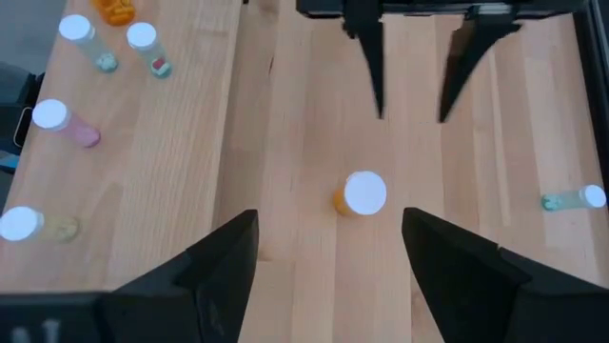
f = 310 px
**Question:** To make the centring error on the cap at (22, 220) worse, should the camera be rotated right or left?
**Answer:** Right

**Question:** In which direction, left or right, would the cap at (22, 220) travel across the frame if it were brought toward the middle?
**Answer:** Right

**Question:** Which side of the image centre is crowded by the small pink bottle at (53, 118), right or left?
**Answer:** Left

